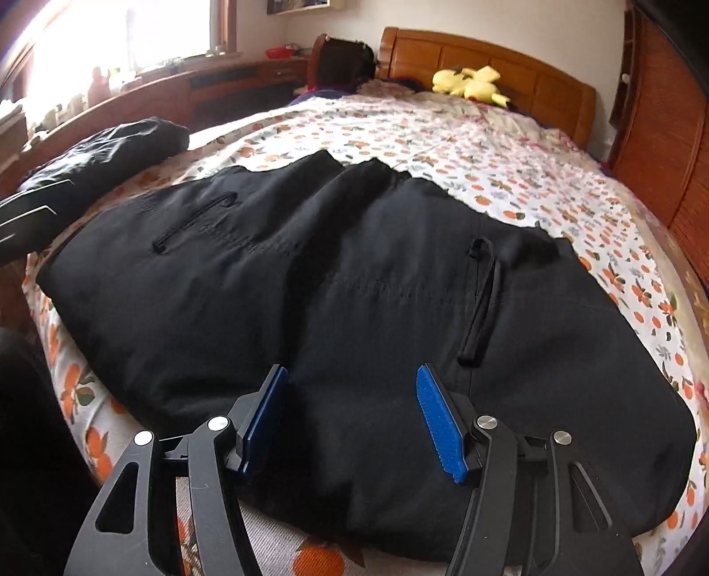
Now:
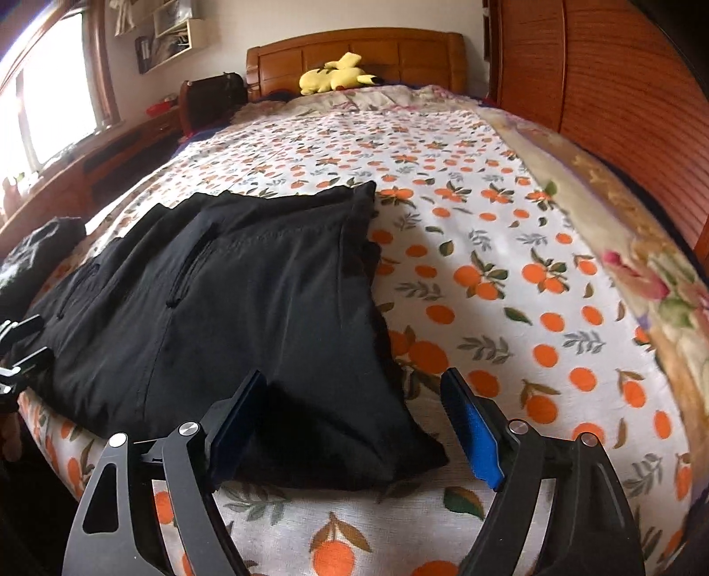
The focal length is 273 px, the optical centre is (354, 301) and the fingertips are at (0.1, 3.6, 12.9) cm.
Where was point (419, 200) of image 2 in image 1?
[598, 278]
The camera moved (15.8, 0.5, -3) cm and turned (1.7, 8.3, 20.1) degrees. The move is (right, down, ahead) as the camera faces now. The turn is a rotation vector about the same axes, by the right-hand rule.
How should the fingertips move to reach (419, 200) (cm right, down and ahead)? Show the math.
Same point in image 1: (598, 278)
Lens distortion: too large to triangulate
Depth ~ 31.1 cm
Right of the camera ~ 8.0 cm
Down from the camera ~ -12.4 cm
Offset = (right, down, depth) - fingertips = (8.0, -12.4, 31.1) - (0.1, 3.6, 12.9) = (7.9, -16.0, 18.2) cm
If I closed now, would that point be between the fingertips? no
